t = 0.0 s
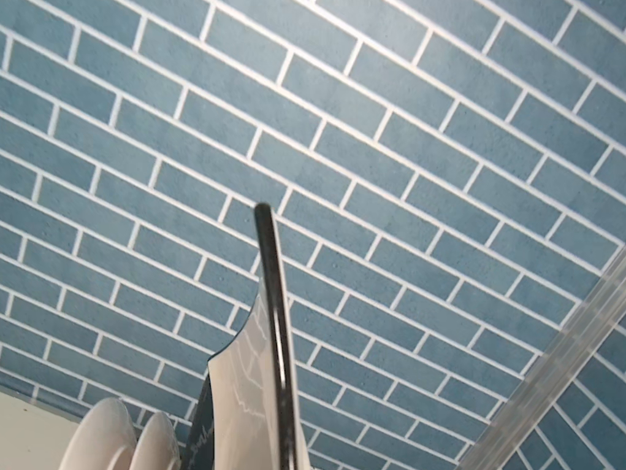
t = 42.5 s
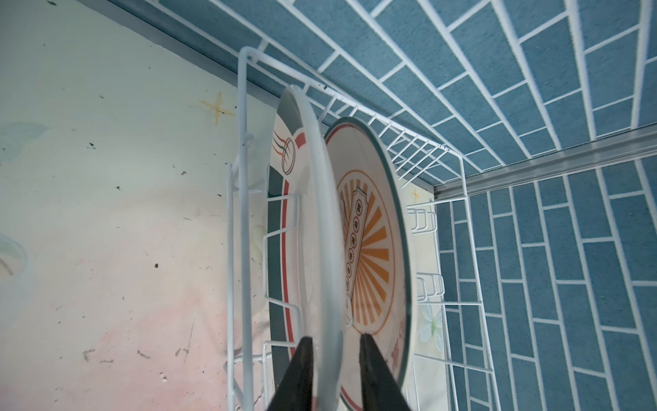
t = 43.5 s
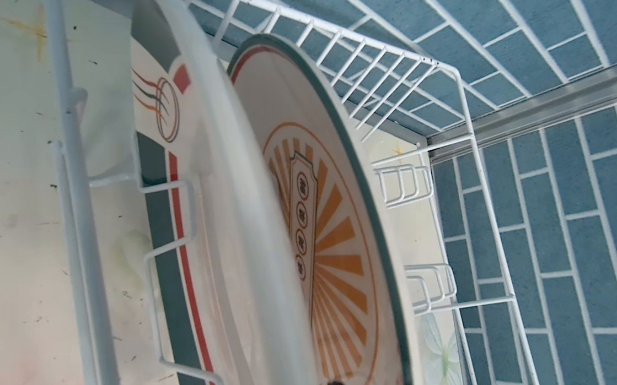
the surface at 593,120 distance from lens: 0.478 metres.
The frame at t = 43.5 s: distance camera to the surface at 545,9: 0.333 metres.
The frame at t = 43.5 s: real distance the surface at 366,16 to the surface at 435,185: 0.368 metres.
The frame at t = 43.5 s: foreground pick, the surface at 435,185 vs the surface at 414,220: The surface at 414,220.
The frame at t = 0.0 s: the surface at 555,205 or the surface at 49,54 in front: The surface at 49,54.
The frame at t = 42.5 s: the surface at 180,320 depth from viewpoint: 0.194 metres.
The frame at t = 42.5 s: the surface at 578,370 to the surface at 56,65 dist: 0.726 metres.
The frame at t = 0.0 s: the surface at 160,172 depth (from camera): 0.508 metres.
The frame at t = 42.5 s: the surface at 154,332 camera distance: 0.182 metres.
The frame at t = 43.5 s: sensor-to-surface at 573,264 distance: 0.474 metres.
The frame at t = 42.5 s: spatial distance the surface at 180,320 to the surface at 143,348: 0.028 metres.
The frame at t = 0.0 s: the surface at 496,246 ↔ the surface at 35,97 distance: 0.591 metres.
